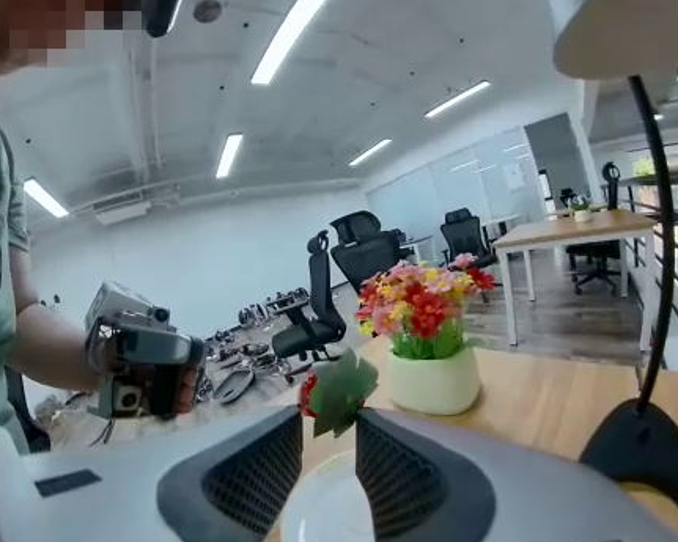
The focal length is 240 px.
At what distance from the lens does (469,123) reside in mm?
4123

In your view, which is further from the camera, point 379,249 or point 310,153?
point 310,153

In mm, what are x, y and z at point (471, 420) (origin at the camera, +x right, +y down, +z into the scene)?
(173, 190, 251)

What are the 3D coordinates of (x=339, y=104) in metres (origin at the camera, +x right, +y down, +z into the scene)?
(0.018, -3.167, 4.049)

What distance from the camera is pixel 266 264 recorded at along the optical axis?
5073mm

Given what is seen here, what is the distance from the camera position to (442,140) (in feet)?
15.260

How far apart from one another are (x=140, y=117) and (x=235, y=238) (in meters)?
2.921

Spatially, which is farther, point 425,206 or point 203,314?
point 425,206

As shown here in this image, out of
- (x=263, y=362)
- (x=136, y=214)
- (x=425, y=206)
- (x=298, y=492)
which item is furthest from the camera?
(x=425, y=206)

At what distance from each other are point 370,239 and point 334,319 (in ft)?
2.256

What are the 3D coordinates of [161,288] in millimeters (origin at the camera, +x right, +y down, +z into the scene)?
(-3364, 281, 3842)

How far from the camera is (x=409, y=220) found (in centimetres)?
570.5

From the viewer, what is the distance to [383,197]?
19.946 feet

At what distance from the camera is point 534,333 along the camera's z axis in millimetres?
1532

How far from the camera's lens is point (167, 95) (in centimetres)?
225.5

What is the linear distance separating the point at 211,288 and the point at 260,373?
2896mm

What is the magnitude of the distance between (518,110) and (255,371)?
584.4cm

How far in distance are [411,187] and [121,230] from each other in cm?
626.3

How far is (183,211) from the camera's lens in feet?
13.902

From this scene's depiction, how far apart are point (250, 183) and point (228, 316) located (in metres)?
2.811

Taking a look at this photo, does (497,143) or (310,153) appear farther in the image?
(310,153)

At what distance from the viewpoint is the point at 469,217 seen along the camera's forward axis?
2.839 m

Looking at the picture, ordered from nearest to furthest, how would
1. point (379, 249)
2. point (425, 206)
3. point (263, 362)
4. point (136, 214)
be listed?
point (379, 249) → point (263, 362) → point (136, 214) → point (425, 206)
